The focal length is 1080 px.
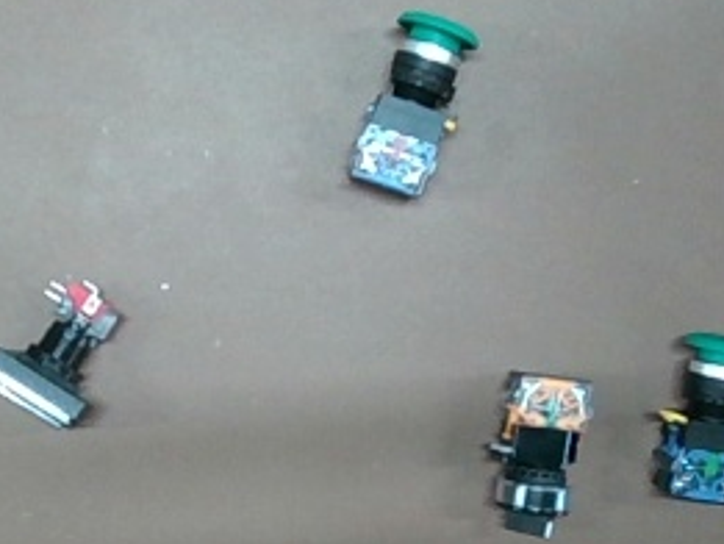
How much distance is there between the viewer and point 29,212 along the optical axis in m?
0.505

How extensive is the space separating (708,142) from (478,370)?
0.151 metres

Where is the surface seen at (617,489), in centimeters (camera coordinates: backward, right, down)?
(-53.3, 12.4, 10.8)

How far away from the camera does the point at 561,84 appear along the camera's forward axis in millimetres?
530

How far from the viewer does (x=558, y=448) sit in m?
0.506

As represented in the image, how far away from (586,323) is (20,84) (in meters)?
0.292

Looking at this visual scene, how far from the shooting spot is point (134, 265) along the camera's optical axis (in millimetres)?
510

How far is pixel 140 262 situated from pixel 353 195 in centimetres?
10.6

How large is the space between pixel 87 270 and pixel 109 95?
83 millimetres

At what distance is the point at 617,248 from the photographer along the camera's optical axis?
0.533 m

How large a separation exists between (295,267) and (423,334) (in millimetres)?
69

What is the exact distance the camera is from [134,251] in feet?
1.674

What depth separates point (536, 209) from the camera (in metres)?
0.529

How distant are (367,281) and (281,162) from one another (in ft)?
0.228

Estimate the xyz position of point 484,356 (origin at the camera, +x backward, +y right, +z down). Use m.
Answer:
(-0.527, 0.058, 0.042)

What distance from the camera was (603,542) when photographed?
1.748 ft

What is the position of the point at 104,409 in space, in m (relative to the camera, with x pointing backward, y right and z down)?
(-0.508, -0.125, 0.066)

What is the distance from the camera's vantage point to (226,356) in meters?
0.514
